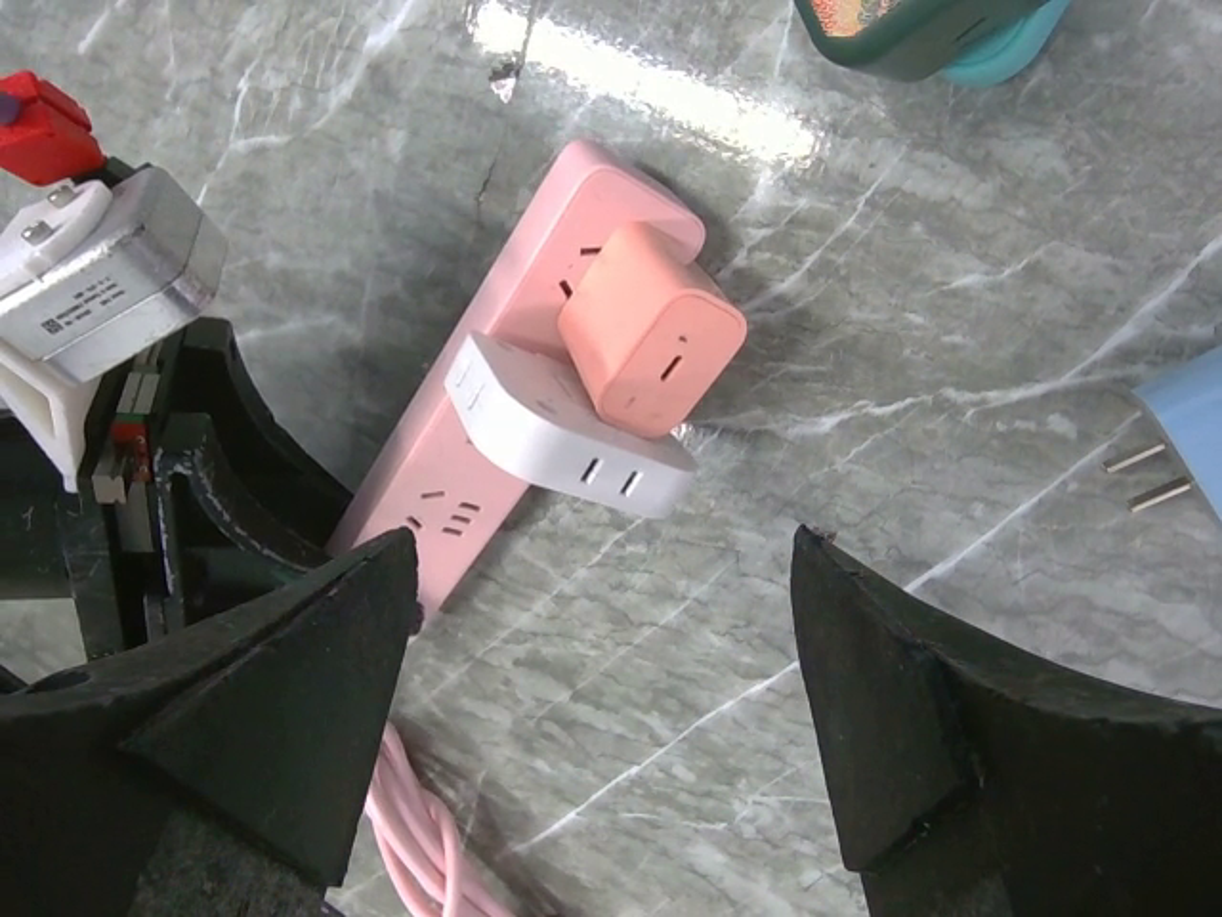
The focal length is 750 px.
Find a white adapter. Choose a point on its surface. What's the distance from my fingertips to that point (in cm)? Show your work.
Where the fingertips would meet: pixel (598, 547), depth ≈ 14.9 cm
White adapter: pixel (568, 430), depth ≈ 18.2 cm
Ahead = object depth − fingertip depth = 18.2 − 14.9 = 3.3 cm
Right of the fingertips ≈ -0.9 cm
Down from the fingertips ≈ -2.4 cm
Distance = √(ahead² + right² + down²) = √(3.3² + (-0.9)² + (-2.4)²) = 4.2 cm
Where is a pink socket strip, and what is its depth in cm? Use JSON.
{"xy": [432, 486], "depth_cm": 24.8}
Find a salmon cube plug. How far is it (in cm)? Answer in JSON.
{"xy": [652, 327], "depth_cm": 18.8}
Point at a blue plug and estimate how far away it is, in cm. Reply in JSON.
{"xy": [1184, 430], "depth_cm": 18.3}
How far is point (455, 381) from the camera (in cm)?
20.3
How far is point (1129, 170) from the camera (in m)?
0.194
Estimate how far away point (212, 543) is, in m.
0.216
